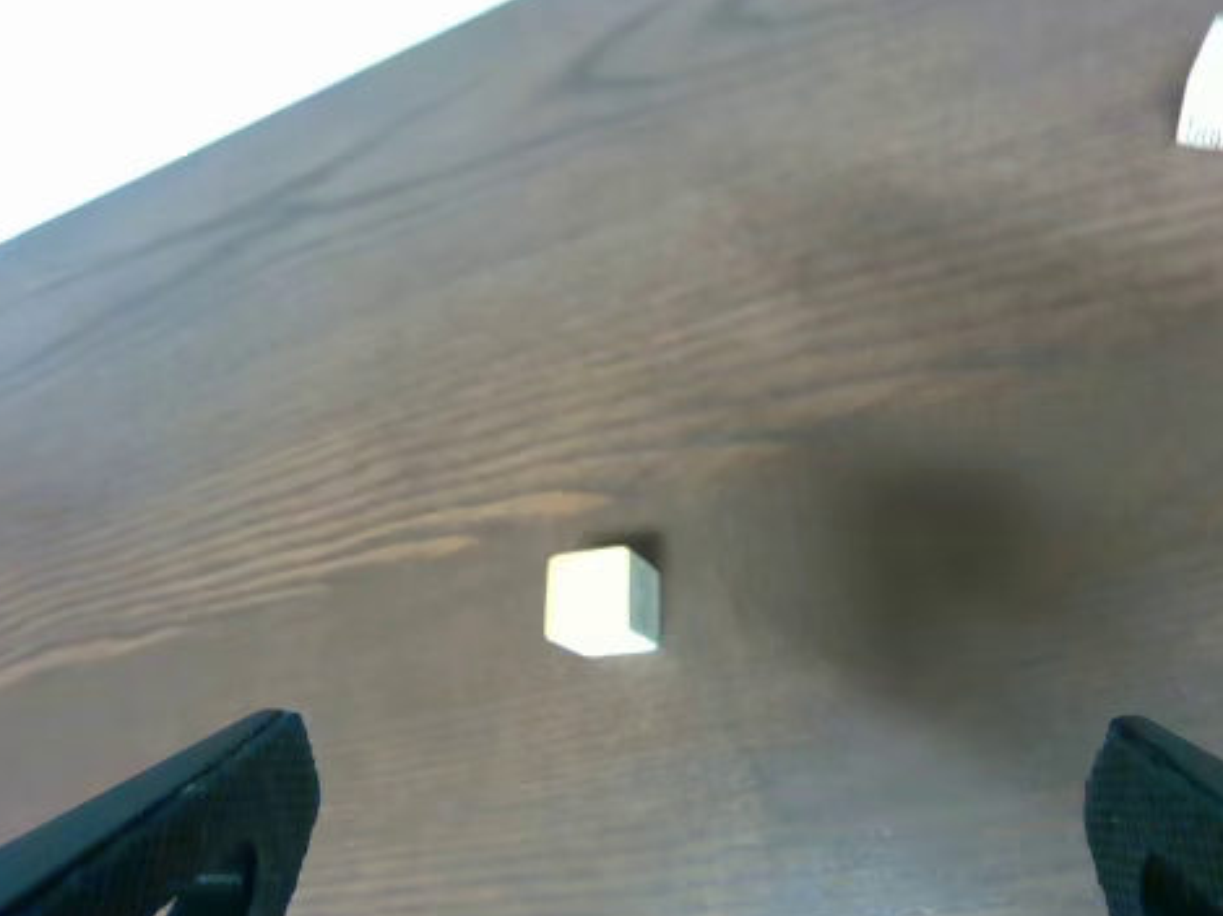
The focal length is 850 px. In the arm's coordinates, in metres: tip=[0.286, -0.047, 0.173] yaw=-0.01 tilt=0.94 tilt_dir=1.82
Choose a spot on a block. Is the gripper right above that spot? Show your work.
Block: at (602, 579)
Going straight down, the gripper lands at: (893, 822)
Gap right in the image ≈ -0.087 m
Gap up in the image ≈ 0.075 m
Image right, in the arm's axes = (cos(yaw), sin(yaw)) = (cos(-0.01), sin(-0.01)) = (1.000, -0.010)
Image up, in the arm's axes = (-sin(yaw), cos(yaw)) = (0.010, 1.000)
Move = gap right × image right + gap up × image up = -0.087 × (1.000, -0.010) + 0.075 × (0.010, 1.000) = (-0.086, 0.076) m
Target = tip + move = (0.286, -0.047) + (-0.086, 0.076) = (0.200, 0.029) m
Distance to move = √((-0.086)² + 0.076²) = 0.115 m
Lined up (within 0.02 m)? 0.115 ≥ 0.02, so no
